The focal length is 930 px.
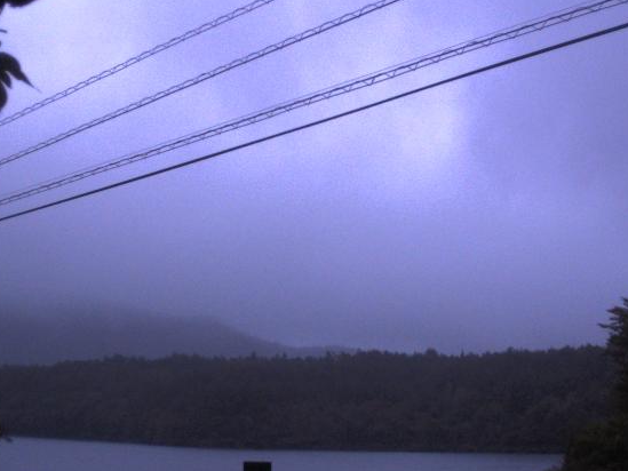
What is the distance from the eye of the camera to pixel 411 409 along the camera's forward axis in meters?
43.5

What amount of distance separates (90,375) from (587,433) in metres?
34.4

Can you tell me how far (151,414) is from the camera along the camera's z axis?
51.8 metres

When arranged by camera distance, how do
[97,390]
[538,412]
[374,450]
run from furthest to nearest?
1. [97,390]
2. [374,450]
3. [538,412]

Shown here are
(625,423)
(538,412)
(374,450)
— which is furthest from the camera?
(374,450)

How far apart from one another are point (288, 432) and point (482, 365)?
10225mm

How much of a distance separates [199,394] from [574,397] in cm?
2170

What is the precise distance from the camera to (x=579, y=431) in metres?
29.5

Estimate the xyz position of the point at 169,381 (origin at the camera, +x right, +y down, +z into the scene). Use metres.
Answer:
(-8.17, 8.27, 53.21)

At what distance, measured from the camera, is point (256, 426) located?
1817 inches

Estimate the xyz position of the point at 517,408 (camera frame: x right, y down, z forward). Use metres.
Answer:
(8.07, 6.87, 36.93)

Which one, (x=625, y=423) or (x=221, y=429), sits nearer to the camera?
(x=625, y=423)

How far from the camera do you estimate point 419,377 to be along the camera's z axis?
45799mm

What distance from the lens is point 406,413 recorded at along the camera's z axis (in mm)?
43826

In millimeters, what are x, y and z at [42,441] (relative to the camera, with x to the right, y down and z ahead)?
(-15451, 11768, 53620)

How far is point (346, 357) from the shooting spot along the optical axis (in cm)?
5402

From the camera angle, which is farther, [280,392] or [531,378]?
[280,392]

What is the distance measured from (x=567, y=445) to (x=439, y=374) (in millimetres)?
14626

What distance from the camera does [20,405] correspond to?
5151cm

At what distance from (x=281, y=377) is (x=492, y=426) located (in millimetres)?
14410

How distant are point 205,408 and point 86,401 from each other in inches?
301

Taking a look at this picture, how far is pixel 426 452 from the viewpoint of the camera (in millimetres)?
41827

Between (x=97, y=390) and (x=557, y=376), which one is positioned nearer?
(x=557, y=376)
